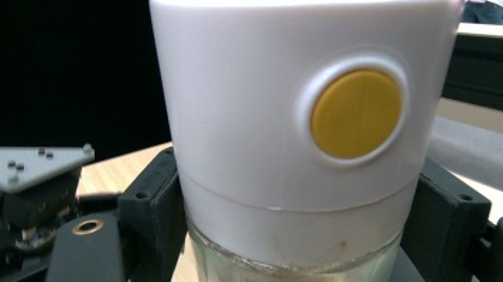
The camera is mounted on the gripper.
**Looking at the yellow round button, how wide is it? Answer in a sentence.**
The true width of the yellow round button is 0.7 inches.

